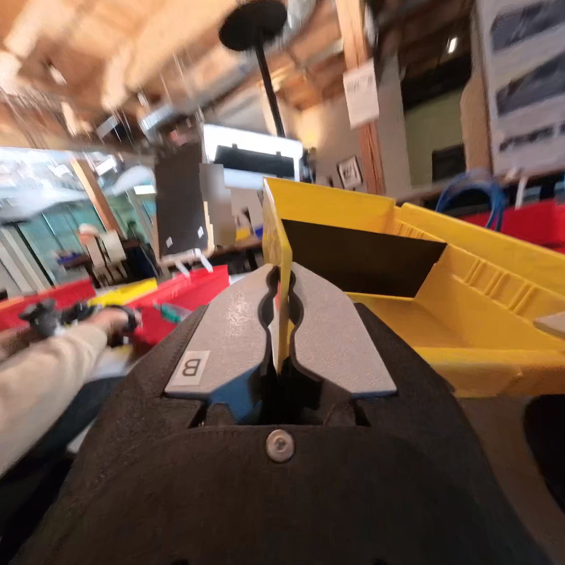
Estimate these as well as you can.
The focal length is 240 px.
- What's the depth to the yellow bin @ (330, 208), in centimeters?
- 35.2 centimeters
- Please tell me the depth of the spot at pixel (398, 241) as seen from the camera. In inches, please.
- 9.8 inches
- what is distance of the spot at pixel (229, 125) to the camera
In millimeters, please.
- 4871 millimeters
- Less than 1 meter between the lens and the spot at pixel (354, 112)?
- no
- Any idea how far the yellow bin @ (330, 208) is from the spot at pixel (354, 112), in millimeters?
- 2694 millimeters
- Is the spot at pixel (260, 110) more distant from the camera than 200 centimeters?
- yes
